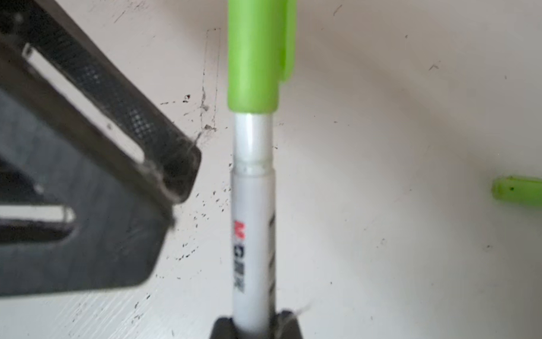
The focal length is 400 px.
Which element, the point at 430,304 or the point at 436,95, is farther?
the point at 436,95

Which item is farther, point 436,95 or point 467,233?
point 436,95

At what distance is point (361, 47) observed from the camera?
28.0cm

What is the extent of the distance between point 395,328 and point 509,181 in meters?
0.096

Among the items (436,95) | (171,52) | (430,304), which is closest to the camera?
(430,304)

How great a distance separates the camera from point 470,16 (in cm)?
27.0

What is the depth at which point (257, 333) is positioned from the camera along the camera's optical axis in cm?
9.0

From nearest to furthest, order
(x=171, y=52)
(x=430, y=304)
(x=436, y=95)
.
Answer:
(x=430, y=304)
(x=436, y=95)
(x=171, y=52)

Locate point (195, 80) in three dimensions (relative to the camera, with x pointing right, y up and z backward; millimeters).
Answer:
(-59, 65, -300)

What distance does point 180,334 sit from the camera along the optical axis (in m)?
0.250

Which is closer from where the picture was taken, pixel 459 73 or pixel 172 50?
pixel 459 73

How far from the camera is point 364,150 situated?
25.8 cm

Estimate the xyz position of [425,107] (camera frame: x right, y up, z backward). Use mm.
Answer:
(98, 39, -258)

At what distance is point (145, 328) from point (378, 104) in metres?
0.199

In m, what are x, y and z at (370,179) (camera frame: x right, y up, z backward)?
(0.060, -0.004, -0.253)

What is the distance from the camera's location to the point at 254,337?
9.0 cm

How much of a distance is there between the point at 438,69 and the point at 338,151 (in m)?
0.083

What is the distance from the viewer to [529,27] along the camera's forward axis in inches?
10.22

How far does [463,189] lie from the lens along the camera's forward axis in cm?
24.1

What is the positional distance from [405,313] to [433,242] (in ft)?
0.129

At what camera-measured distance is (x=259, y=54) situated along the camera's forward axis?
0.277ft

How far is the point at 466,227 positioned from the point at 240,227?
184 mm

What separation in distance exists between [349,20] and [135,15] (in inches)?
7.29
